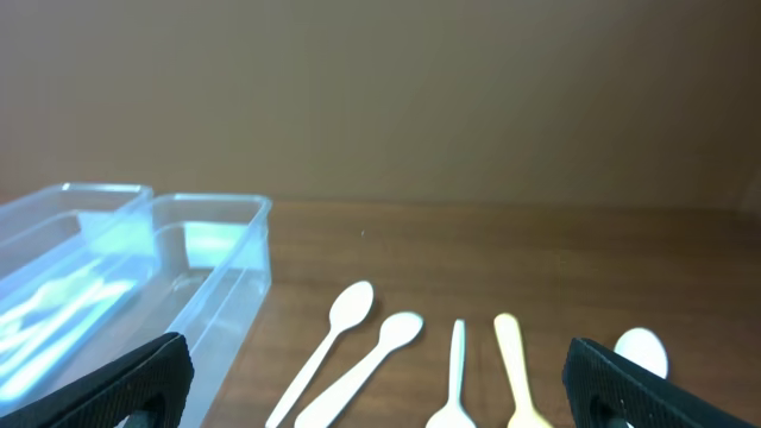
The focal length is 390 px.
the yellow spoon side relative to gripper (left/right)	Right
axial distance tip to the yellow spoon	20.1 cm
